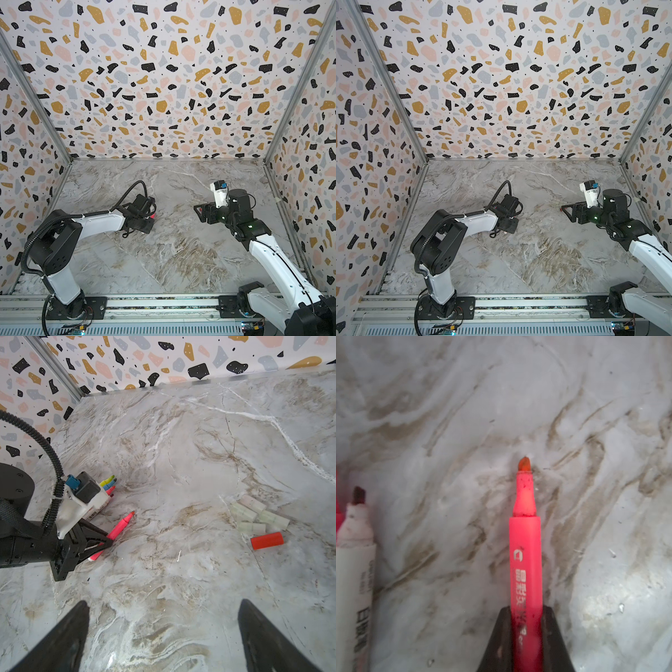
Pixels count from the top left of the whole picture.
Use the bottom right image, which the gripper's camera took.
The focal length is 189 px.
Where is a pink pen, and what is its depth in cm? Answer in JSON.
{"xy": [526, 557], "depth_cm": 8.3}
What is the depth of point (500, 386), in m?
0.095
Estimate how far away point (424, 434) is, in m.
0.095
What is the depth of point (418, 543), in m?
0.096
